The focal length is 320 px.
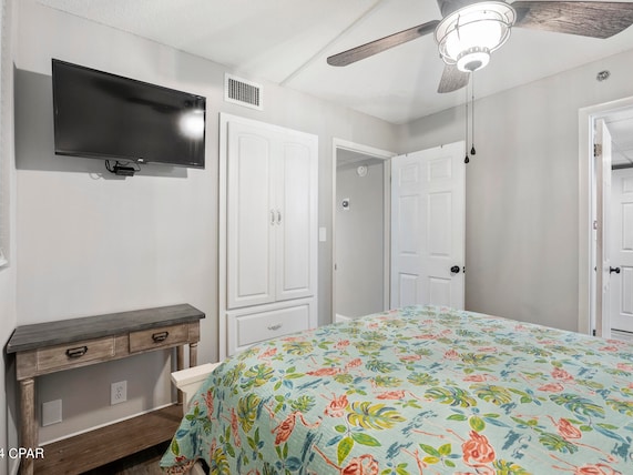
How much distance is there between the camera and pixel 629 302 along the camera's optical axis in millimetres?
4137

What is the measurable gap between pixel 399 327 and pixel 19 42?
2.62 meters

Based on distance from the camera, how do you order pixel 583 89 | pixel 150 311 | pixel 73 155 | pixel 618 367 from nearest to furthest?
pixel 618 367, pixel 73 155, pixel 150 311, pixel 583 89

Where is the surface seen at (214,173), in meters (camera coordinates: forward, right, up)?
(2.47, -0.78, 0.49)

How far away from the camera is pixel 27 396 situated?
5.08 ft

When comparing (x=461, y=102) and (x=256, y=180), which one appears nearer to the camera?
(x=256, y=180)

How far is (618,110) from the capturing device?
2.32 metres

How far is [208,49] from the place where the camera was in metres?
2.32

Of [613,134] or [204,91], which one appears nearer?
[204,91]

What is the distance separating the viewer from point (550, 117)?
105 inches

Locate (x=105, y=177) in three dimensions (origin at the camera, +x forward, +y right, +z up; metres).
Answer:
(2.04, -1.34, 0.38)

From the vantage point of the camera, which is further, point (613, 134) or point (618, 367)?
point (613, 134)

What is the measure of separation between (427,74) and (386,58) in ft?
1.49

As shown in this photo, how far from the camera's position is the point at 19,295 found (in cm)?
178

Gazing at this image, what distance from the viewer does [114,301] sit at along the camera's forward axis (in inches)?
81.3

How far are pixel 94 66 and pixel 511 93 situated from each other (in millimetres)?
3296

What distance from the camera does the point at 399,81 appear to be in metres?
2.78

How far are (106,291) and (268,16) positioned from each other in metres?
1.99

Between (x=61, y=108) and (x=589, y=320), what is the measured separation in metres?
3.81

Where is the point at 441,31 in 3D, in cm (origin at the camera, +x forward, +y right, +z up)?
(142, 56, 91)

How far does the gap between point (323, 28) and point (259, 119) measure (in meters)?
0.92

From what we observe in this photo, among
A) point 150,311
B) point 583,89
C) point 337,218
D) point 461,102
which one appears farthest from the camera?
point 337,218

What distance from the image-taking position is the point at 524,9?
1337mm
